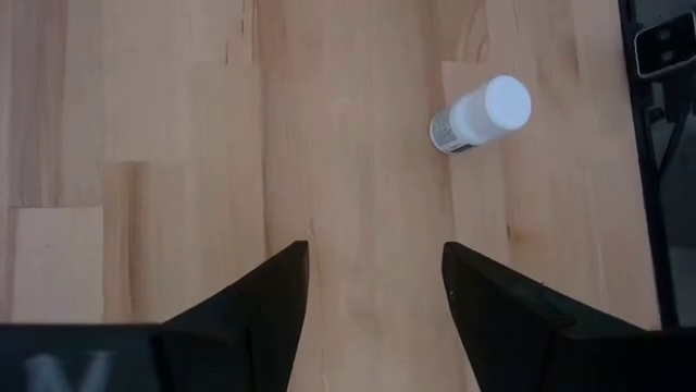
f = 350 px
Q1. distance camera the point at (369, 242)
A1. 24.7 cm

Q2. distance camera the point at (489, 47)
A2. 29.0 cm

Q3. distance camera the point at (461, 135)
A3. 23.5 cm

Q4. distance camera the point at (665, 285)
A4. 31.5 cm

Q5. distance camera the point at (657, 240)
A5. 31.7 cm

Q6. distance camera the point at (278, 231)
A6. 23.1 cm

